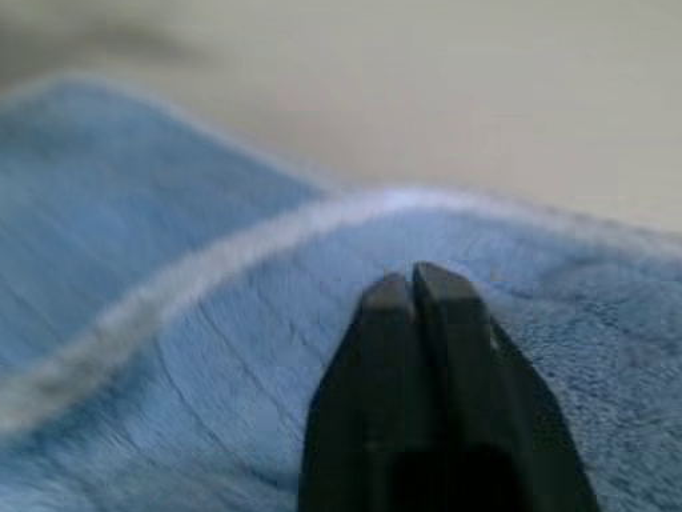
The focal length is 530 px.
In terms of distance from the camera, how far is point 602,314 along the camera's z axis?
91 mm

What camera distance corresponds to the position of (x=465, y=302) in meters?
0.08

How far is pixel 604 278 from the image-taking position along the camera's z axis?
97 mm

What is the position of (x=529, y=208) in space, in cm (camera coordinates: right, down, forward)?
(4.6, -1.2, 12.8)

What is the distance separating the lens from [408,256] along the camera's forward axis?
11.0 cm

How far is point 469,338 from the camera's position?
7.0 centimetres

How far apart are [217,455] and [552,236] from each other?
8.0 centimetres

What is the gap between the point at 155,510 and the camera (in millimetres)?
77

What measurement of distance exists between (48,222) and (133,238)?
0.03m

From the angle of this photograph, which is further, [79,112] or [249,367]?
[79,112]

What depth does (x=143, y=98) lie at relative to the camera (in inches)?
8.36

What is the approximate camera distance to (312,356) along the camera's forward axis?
97 mm

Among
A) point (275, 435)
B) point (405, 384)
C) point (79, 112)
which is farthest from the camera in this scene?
point (79, 112)

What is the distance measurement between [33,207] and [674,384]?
159 mm

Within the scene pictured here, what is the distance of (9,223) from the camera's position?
147mm

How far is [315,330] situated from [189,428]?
2.8cm

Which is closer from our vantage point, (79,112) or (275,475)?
(275,475)

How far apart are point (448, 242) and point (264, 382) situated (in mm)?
48

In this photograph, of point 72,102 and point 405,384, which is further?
point 72,102

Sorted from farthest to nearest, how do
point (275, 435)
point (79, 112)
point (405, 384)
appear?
point (79, 112) → point (275, 435) → point (405, 384)

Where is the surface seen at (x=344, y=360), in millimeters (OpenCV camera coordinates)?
(1, 15, 74)

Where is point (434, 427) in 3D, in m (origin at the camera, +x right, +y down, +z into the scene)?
(0.011, 0.021, 0.064)

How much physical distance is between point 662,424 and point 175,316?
0.09 metres
